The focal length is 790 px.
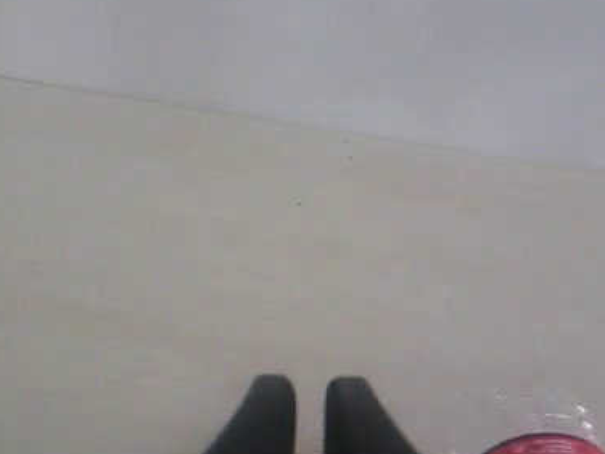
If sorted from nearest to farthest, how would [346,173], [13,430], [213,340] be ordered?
[13,430] → [213,340] → [346,173]

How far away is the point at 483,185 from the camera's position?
25.62 inches

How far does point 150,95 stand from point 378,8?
0.21 metres

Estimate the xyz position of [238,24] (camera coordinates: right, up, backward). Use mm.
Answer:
(-51, 164, -652)

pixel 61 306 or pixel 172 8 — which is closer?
pixel 61 306

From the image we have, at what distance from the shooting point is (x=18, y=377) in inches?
15.28

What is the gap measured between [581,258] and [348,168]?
19.1 cm

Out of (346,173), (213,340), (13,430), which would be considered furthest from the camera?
(346,173)

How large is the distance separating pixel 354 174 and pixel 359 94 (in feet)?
0.30

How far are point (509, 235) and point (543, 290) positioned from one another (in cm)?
6.8

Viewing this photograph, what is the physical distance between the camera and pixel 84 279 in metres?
0.46

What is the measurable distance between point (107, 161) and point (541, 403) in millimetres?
345

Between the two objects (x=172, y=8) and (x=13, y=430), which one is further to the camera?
(x=172, y=8)

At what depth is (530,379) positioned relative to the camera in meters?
0.45

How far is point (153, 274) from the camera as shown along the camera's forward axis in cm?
47.5

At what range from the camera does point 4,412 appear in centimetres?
36.8

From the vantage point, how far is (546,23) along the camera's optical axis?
0.66m

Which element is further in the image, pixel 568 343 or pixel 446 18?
pixel 446 18

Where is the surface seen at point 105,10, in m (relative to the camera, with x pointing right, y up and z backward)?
(-0.157, 0.173, -0.646)

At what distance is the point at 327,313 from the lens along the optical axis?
469 mm

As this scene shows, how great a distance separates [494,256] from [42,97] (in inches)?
15.08

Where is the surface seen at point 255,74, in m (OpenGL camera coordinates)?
(-0.040, 0.128, -0.674)

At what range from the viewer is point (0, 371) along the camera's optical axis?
15.38 inches
